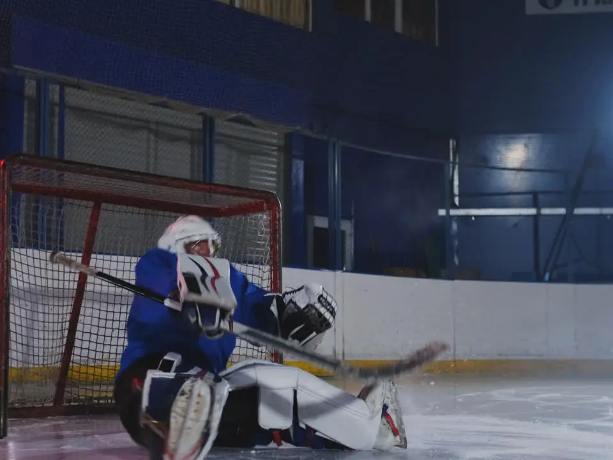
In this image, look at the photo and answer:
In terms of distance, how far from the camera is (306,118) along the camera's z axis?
386 inches

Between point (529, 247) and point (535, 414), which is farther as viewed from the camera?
point (529, 247)

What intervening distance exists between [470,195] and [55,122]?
5.67 m

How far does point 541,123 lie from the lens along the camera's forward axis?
12011 millimetres

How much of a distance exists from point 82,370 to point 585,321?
5.87 m

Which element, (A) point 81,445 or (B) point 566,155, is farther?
(B) point 566,155

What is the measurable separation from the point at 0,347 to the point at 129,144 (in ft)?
17.4

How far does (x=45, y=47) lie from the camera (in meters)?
7.52

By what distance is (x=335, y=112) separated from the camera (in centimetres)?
1085

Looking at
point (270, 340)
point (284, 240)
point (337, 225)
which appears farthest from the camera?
point (284, 240)

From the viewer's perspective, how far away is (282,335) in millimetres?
3376

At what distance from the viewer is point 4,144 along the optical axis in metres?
7.75

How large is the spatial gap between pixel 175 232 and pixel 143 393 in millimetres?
714

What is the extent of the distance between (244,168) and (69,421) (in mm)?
5487

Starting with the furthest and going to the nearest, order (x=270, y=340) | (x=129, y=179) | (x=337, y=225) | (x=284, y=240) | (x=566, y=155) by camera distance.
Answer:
(x=566, y=155)
(x=284, y=240)
(x=337, y=225)
(x=129, y=179)
(x=270, y=340)

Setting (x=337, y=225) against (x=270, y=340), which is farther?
(x=337, y=225)

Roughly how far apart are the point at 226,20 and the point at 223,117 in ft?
4.42

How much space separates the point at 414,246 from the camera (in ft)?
36.0

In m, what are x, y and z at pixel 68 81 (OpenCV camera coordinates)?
(-2.01, -1.25, 7.47)

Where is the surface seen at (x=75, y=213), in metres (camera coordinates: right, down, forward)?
(-1.55, -0.11, 5.92)

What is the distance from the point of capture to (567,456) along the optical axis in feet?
10.3

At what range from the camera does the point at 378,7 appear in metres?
11.7

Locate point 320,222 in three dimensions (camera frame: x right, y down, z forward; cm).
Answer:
(17, -9, 1040)
